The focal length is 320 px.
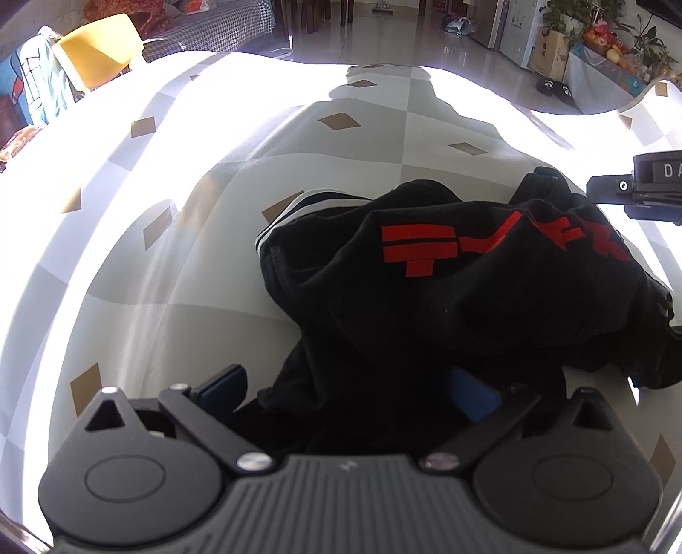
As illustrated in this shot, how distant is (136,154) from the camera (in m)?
0.36

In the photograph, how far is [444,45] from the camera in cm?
220.4

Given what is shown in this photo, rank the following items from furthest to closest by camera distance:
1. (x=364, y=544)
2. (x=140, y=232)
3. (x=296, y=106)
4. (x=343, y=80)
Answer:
(x=343, y=80) → (x=296, y=106) → (x=140, y=232) → (x=364, y=544)

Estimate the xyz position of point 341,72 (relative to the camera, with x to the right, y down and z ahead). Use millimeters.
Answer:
(-16, -495, 587)

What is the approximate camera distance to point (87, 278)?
26.4 centimetres

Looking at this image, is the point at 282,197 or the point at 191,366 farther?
the point at 282,197

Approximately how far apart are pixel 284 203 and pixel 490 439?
0.813 ft

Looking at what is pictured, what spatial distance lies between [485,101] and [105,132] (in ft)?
2.34

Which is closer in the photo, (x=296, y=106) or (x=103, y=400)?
(x=103, y=400)

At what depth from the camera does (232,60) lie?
1.866 ft

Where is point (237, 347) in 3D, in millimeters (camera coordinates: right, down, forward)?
(-72, 35, 196)

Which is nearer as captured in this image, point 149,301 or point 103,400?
point 103,400

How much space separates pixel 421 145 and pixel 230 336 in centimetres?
30.6

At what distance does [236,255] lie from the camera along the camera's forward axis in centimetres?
23.9

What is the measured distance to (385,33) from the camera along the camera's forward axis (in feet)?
7.33

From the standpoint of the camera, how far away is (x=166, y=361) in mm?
200

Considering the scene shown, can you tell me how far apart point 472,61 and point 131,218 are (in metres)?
2.71

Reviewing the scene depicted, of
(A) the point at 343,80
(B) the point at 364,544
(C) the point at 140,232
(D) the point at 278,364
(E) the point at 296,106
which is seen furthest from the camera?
(A) the point at 343,80

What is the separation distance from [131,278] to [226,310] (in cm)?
15.1

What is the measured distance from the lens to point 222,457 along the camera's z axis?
61mm

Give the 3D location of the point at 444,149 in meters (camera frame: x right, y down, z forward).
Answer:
(0.118, -0.176, 0.348)

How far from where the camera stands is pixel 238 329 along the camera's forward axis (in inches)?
8.02

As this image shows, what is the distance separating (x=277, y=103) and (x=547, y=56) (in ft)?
6.71
